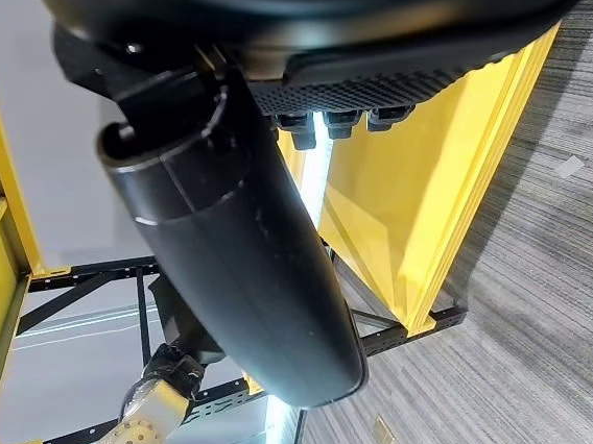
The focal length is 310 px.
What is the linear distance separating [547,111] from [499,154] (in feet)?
0.526

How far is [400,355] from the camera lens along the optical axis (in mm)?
1007

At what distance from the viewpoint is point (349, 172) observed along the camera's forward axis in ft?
2.760

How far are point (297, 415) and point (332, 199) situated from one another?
1.349m

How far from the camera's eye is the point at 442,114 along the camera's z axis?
560mm

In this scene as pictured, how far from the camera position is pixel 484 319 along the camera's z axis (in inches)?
28.43

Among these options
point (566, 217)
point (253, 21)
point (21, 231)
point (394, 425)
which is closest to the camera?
point (253, 21)

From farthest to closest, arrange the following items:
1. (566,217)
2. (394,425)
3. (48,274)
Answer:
1. (394,425)
2. (48,274)
3. (566,217)

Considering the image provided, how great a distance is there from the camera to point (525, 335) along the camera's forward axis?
642 millimetres

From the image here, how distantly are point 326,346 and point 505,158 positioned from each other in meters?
0.721

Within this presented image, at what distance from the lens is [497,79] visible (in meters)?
0.474

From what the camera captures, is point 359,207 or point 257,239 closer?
point 257,239

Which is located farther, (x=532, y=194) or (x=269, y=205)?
(x=532, y=194)

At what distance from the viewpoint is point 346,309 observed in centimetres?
8.7

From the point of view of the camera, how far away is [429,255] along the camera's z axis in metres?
0.615

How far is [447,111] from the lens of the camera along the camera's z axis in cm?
55.1

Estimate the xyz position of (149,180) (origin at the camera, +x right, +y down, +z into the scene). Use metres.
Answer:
(-0.025, -0.007, 0.055)

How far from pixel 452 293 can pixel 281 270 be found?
33.35 inches

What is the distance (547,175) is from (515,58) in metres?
0.245

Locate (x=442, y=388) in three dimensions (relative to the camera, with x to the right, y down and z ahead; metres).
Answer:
(0.404, 0.462, 0.862)

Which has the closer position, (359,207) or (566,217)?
(566,217)

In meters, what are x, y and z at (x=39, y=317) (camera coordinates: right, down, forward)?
(-0.506, 0.188, 0.635)
